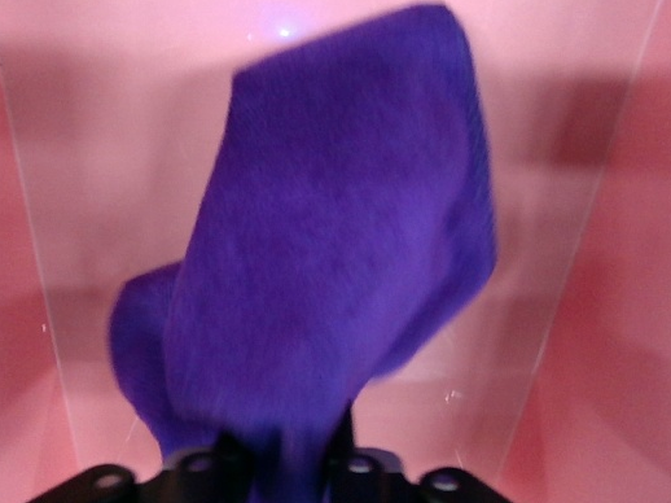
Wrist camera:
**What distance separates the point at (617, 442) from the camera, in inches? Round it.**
I'd estimate 7 inches.

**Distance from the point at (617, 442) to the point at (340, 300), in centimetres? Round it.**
They're about 12 centimetres apart.

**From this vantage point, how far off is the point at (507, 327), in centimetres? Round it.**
Around 22 centimetres.

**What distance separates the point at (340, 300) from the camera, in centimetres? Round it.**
Close to 14 centimetres.

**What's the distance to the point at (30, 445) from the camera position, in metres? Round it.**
About 0.20 metres from the camera.

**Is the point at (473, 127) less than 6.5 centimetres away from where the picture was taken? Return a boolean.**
False

